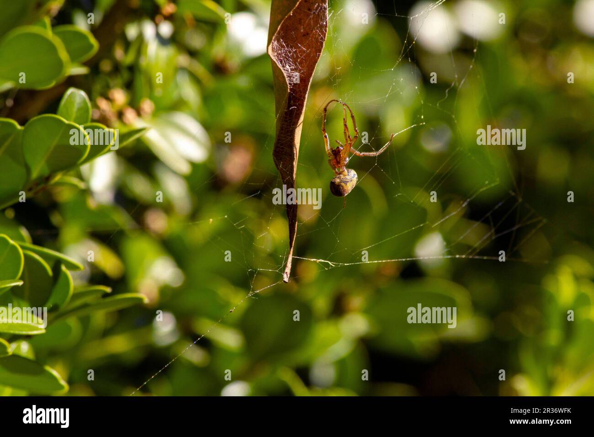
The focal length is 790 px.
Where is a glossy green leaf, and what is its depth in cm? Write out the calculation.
Location: (105, 305)
Opposite edges: (54, 319), (144, 296)
Size in the image = sqrt((144 - 54)**2 + (319 - 296)**2) = 93 px
Actual size ~ 1.8 cm
Depth = focal length * actual size / size in the image = 790 * 1.8 / 93 = 15.3 cm
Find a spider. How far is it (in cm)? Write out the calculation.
Location: (342, 154)
Opposite edges: (344, 103), (344, 195)
Size in the image = 195 - 103 = 92 px
Actual size ~ 2.1 cm
Depth = focal length * actual size / size in the image = 790 * 2.1 / 92 = 18.0 cm
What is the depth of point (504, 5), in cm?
26.9
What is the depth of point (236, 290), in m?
0.216
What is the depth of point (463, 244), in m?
0.262
